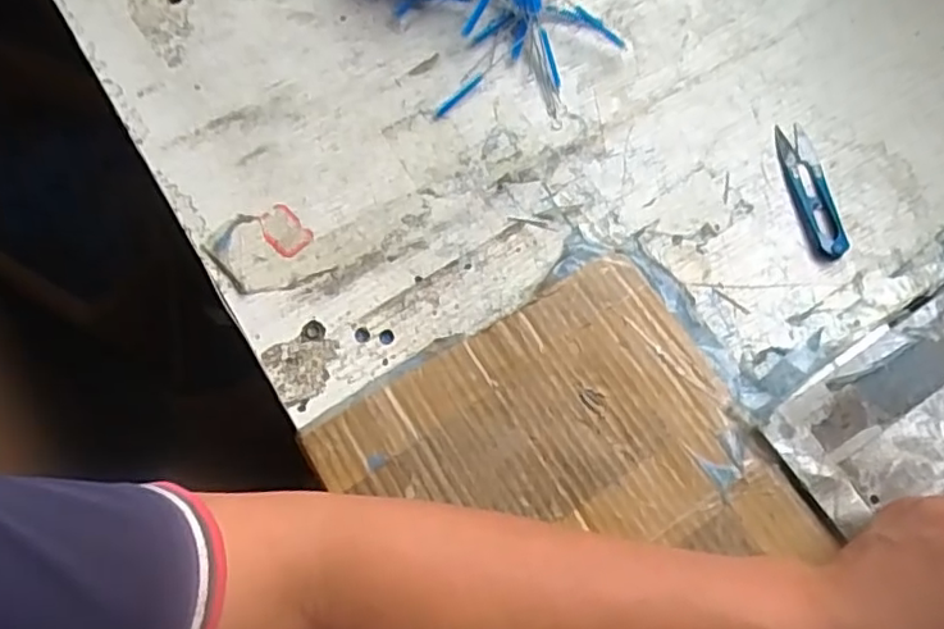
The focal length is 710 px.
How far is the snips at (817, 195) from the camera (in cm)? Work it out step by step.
Opposite edges: (780, 128), (830, 262)
Real size ≈ 9.4 cm
Size in the image = √((830 - 780)² + (262 - 128)²) = 143 px
Distance = focal length × real size / size in the image = 710 × 9.4 / 143 = 46.7 cm
